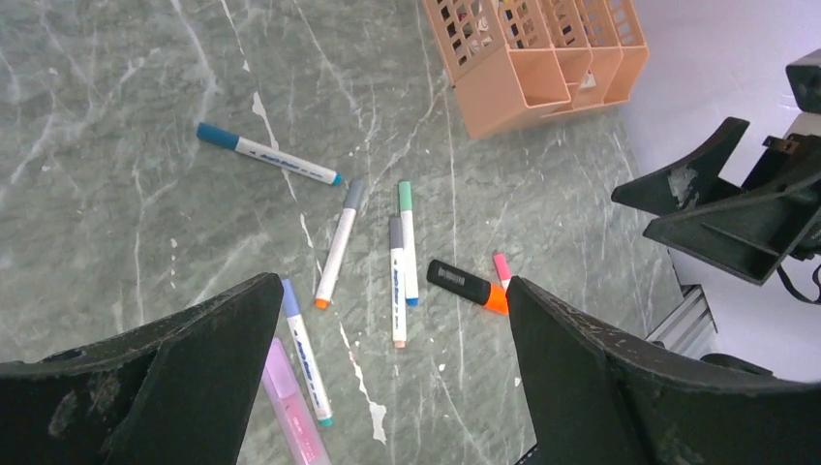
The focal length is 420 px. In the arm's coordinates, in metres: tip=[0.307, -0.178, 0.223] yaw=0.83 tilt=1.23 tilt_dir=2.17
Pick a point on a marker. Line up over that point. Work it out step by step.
Marker: at (212, 135)
Spot straight below the gripper: (250, 319)
Offset right in the image: about -0.047 m
Offset up in the image: about 0.139 m
Image right, in the arm's axes = (cos(yaw), sin(yaw)) = (cos(0.83), sin(0.83)) = (0.675, 0.738)
Image up, in the arm's axes = (-sin(yaw), cos(yaw)) = (-0.738, 0.675)
Move = offset right * image right + offset up * image up = -0.047 * (0.675, 0.738) + 0.139 * (-0.738, 0.675) = (-0.134, 0.059) m
Goal = tip + move = (0.307, -0.178) + (-0.134, 0.059) = (0.173, -0.119) m
Length of the move = sqrt((-0.134)^2 + 0.059^2) = 0.146 m
Already lined up (within 0.02 m)? 0.146 >= 0.02, so no
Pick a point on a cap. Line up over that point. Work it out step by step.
Cap: at (394, 237)
Spot straight below the gripper: (250, 319)
Offset right in the image: about 0.125 m
Offset up in the image: about 0.083 m
Image right, in the arm's axes = (cos(yaw), sin(yaw)) = (cos(0.83), sin(0.83)) = (0.675, 0.738)
Image up, in the arm's axes = (-sin(yaw), cos(yaw)) = (-0.738, 0.675)
Move = offset right * image right + offset up * image up = 0.125 * (0.675, 0.738) + 0.083 * (-0.738, 0.675) = (0.023, 0.148) m
Goal = tip + move = (0.307, -0.178) + (0.023, 0.148) = (0.330, -0.030) m
Length of the move = sqrt(0.023^2 + 0.148^2) = 0.150 m
Already lined up (within 0.02 m)? 0.150 >= 0.02, so no
